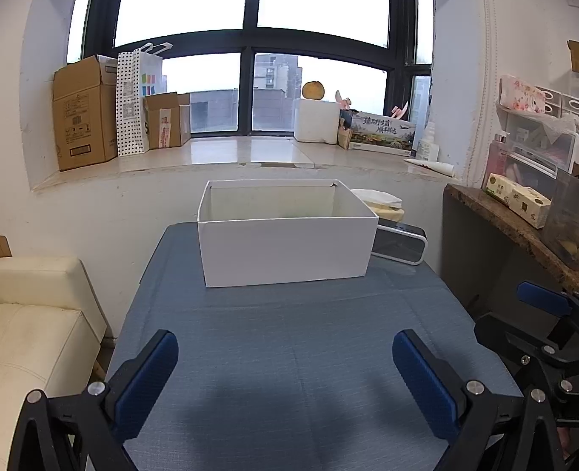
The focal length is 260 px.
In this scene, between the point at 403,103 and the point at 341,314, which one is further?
the point at 403,103

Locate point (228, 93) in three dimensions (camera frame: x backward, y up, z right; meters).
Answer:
(-1.039, 0.648, -0.273)

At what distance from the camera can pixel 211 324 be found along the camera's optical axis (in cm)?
34.1

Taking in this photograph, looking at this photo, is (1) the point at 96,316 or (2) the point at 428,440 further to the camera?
(1) the point at 96,316

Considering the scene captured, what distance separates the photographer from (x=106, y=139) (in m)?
0.69

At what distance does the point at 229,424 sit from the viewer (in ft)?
0.71

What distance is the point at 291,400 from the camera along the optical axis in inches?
9.84

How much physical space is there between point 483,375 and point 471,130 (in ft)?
2.58

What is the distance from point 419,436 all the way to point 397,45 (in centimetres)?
144.9

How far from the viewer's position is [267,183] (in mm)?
556

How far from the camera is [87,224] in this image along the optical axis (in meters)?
0.62

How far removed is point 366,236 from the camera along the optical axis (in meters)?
0.42

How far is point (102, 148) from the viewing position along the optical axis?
0.68 meters

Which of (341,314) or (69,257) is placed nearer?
(341,314)

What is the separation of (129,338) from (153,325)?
42mm

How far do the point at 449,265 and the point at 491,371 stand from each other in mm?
771

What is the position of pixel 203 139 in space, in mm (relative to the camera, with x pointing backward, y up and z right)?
(-1031, 420, -368)

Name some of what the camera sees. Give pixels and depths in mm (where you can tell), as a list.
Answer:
- stone shelf (517, 225)
- open white box (286, 242): 395 mm
- blue-grey table (292, 344): 324 mm
- cream sofa (15, 323)
